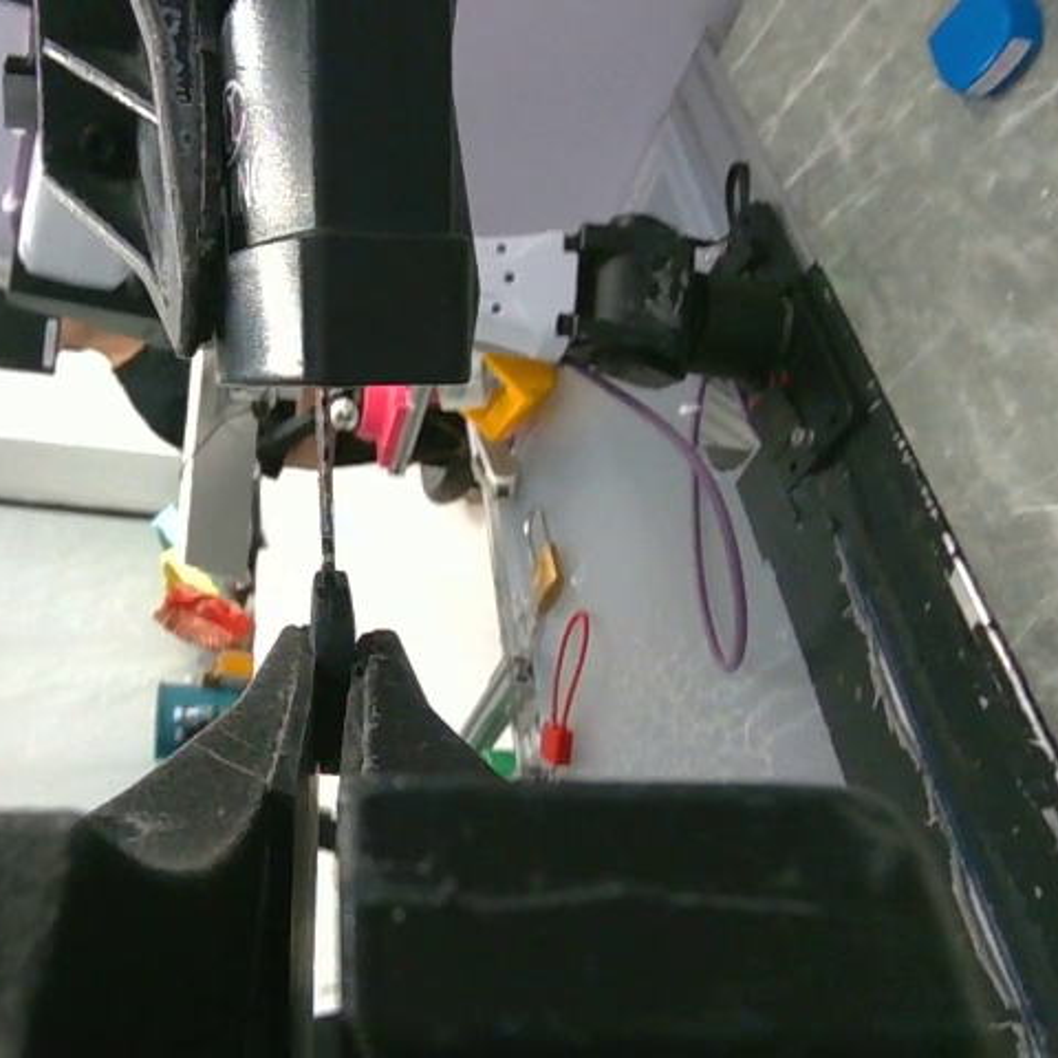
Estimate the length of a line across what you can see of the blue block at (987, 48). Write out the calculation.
Actual size: about 4.6 cm
Edge pixels: (931, 48), (1037, 48)
Size in the image = 1037 - 931 = 106 px
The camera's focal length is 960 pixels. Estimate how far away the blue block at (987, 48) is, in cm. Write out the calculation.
Depth = focal length * actual size / size in the image = 960 * 4.6 / 106 = 41.7 cm
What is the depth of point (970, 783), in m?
0.416
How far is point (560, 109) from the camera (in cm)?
78.3
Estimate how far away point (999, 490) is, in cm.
42.0
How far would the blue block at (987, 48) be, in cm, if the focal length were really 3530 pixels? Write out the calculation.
Depth = focal length * actual size / size in the image = 3530 * 4.6 / 106 = 153.2 cm
